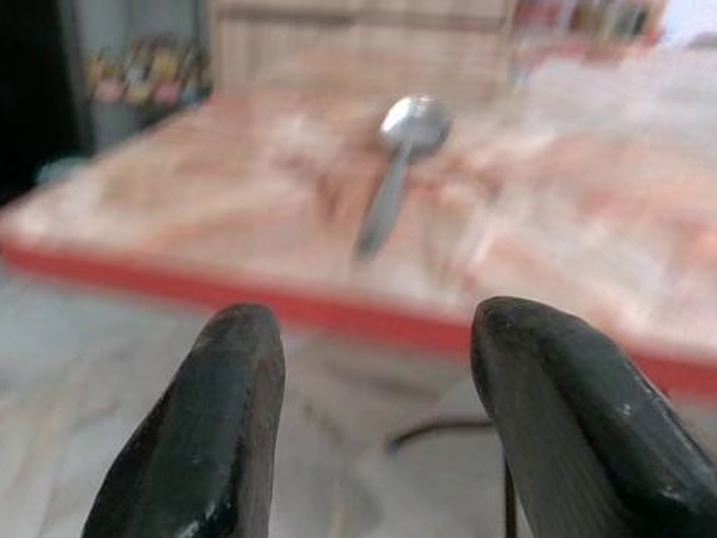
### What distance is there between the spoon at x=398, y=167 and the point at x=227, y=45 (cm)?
103.1 cm.

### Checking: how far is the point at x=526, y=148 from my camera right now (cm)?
39.8 cm.

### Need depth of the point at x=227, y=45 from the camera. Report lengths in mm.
1223 mm.

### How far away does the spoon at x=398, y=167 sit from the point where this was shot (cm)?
32.1 cm.

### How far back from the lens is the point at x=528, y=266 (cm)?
25.3 cm.

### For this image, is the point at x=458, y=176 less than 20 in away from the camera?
Yes.

